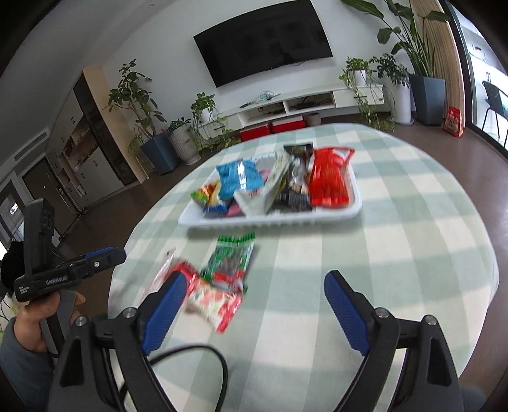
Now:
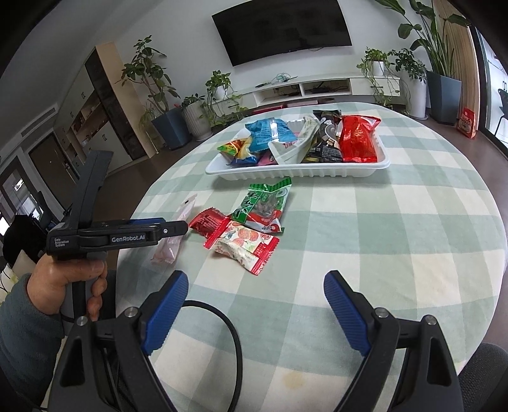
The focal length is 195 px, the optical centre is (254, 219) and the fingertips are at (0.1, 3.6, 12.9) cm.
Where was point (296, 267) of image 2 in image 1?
[256, 327]
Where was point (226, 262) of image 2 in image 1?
[196, 318]
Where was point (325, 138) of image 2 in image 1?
[291, 184]
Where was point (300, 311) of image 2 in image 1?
[258, 368]
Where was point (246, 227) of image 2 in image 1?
[212, 286]
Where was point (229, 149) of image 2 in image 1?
[200, 196]
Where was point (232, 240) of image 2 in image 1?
[199, 302]
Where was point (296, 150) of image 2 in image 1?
[262, 198]
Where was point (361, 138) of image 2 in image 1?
[331, 176]
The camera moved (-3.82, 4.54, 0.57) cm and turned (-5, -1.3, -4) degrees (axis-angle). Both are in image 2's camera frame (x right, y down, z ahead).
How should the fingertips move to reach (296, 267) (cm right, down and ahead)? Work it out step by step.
In image 1: (256, 327)
Lens distortion: large, but it mostly cancels out here
With the camera's turn undone = (256, 327) rotated by (5, 1.3, 4) degrees = (254, 306)
Shift in x = 254 - 296 = -42 px
Pixels from centre = 254 - 254 = 0 px
Depth = (focal length * move right - pixels from centre * move ahead) / shift = (195 * (-3.82) - 0 * 0.57) / (-42) = (-744.9 - 0) / (-42) = -744.9 / (-42) = 17.7 cm
Right of the camera: about 3.9 cm
Down from the camera: about 4.5 cm
From the fingertips = (right, down, depth) - fingertips = (3.9, 4.5, 17.7) - (0.1, 3.6, 12.9) = (3.8, 0.9, 4.8) cm
Between the fingers? no
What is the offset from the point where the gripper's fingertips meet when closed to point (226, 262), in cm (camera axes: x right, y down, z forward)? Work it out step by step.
In image 1: (196, 318)
Lens distortion: too large to triangulate
Depth: about 19.7 cm
Right of the camera = (x - centre x) * depth / focal length = (226 - 254) * 19.7 / 195 = -2.8 cm
Down from the camera = (y - centre y) * depth / focal length = (262 - 219) * 19.7 / 195 = 4.3 cm
From the fingertips = (right, down, depth) - fingertips = (-2.8, 4.3, 19.7) - (0.1, 3.6, 12.9) = (-2.9, 0.7, 6.8) cm
Between the fingers? no
